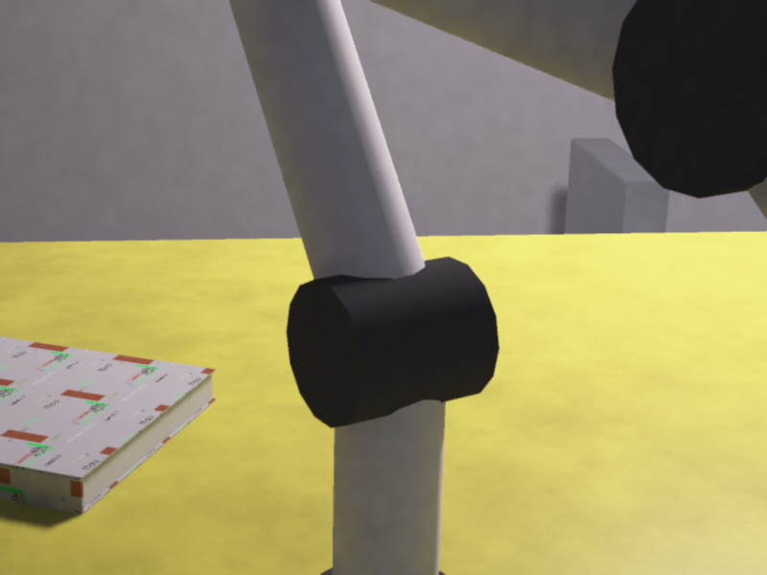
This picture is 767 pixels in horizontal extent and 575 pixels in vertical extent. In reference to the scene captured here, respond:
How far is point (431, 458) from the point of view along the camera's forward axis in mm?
521

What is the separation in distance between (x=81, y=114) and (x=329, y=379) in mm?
2836

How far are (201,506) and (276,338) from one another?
0.257 m

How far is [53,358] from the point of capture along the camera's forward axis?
844 millimetres

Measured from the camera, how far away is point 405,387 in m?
0.495

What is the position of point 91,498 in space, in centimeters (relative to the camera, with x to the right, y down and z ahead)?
(-15.6, 11.3, 70.4)

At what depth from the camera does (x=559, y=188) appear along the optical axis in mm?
3142

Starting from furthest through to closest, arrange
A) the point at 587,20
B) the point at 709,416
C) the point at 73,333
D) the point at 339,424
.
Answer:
the point at 73,333 → the point at 709,416 → the point at 339,424 → the point at 587,20

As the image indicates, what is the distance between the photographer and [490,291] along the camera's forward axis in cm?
106.0

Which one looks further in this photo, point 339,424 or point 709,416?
point 709,416

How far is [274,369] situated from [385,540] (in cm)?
37.9

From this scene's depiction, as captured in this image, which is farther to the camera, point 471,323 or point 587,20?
point 471,323

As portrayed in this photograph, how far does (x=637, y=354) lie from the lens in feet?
3.067

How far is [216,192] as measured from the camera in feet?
10.615

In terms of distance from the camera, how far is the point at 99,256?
3.699ft

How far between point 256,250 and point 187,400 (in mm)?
364

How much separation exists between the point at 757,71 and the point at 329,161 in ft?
0.750

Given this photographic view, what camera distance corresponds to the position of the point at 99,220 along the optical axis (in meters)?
3.291

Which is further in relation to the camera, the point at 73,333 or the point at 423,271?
the point at 73,333

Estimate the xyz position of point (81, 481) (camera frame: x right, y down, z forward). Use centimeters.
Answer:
(-15.7, 10.1, 68.7)

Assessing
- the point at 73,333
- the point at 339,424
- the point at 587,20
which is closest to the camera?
the point at 587,20

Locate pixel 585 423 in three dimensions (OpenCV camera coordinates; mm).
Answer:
(125, 84, 819)

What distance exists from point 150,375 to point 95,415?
0.217ft
